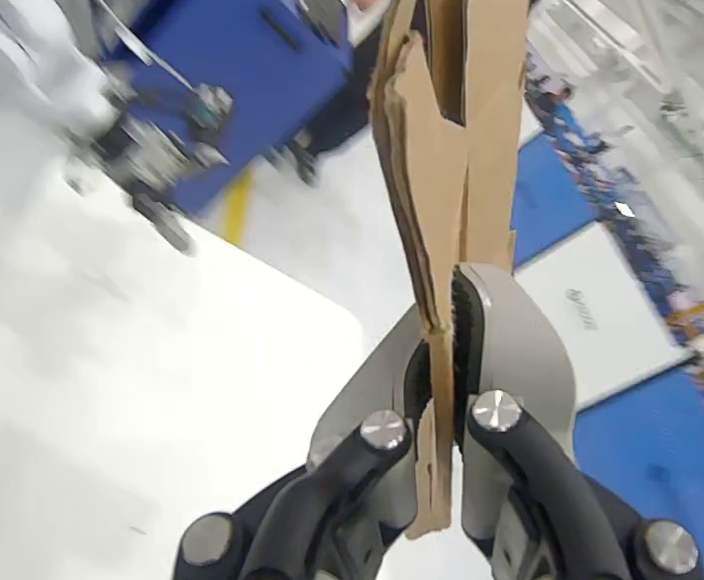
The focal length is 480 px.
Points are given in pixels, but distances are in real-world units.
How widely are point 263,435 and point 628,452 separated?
111.13 inches

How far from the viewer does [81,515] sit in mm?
498

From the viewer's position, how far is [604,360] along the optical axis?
303.4cm

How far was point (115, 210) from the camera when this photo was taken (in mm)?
743

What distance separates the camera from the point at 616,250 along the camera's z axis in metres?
3.354

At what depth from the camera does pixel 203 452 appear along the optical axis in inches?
25.08

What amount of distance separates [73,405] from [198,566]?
1.833ft

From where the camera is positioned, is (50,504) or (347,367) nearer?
(50,504)

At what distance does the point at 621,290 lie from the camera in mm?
3151

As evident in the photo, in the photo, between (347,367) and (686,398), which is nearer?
(347,367)

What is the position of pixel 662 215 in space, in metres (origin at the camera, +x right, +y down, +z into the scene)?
(2.920, -0.703, 4.050)

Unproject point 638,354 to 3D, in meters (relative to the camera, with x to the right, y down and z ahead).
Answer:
(1.910, 0.423, 2.884)

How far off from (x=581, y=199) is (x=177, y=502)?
3937mm

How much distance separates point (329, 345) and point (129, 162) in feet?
1.772

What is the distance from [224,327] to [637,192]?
4761 mm

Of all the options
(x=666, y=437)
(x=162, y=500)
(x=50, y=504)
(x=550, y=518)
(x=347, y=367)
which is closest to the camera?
(x=550, y=518)

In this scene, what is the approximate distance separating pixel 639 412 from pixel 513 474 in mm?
3314

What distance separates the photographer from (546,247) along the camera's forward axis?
3.792m

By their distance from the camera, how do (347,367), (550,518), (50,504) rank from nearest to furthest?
(550,518), (50,504), (347,367)

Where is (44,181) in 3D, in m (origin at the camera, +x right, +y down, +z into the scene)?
(-0.395, -0.142, 0.682)

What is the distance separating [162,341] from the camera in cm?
68.4

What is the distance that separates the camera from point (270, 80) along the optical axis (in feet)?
4.690
